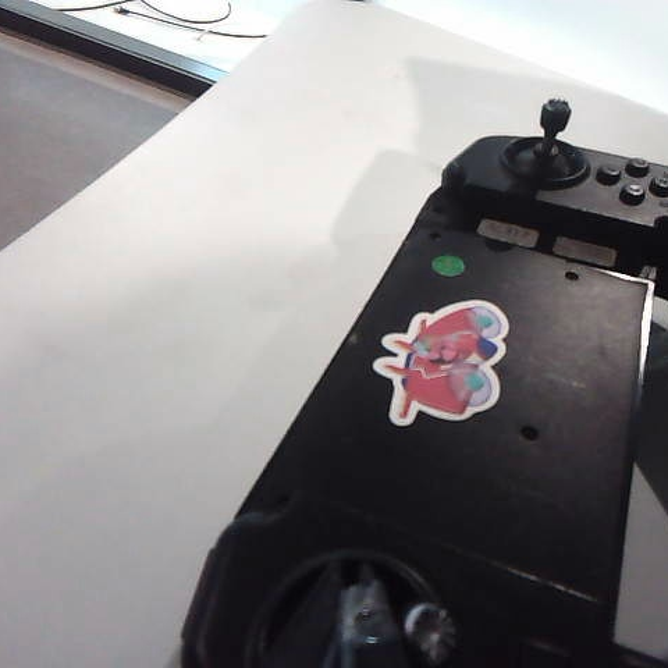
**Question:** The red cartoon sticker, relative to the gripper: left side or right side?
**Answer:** Horizontally, the red cartoon sticker is offset from the gripper to the right.

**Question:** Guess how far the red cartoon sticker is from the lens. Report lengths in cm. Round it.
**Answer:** The camera's distance to the red cartoon sticker comes out to 16 centimetres.

